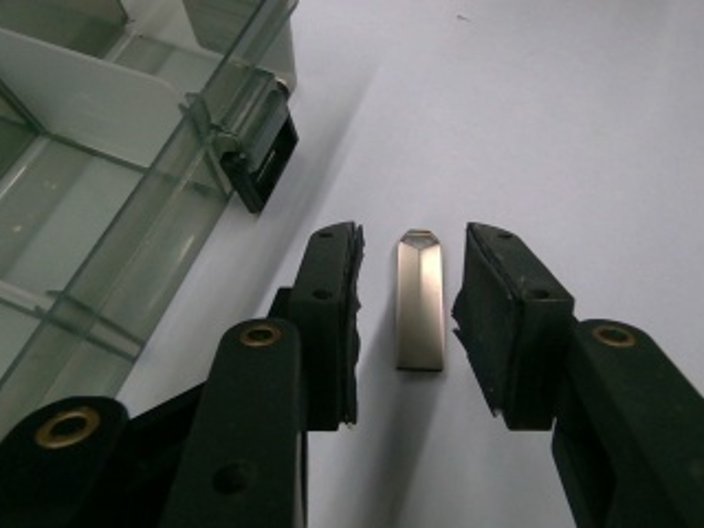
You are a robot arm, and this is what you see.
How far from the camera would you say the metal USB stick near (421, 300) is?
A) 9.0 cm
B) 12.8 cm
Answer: B) 12.8 cm
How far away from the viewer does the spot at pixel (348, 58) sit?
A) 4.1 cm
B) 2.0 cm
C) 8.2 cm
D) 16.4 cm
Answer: D) 16.4 cm
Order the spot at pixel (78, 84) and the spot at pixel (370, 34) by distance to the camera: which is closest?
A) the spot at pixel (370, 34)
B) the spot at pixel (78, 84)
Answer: B) the spot at pixel (78, 84)
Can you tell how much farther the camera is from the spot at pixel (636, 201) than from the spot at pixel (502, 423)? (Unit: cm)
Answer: 2.5 cm.
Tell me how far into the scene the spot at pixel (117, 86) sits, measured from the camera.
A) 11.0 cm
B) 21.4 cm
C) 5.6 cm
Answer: A) 11.0 cm
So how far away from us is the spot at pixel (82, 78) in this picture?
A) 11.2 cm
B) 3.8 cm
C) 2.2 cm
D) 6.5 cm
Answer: A) 11.2 cm
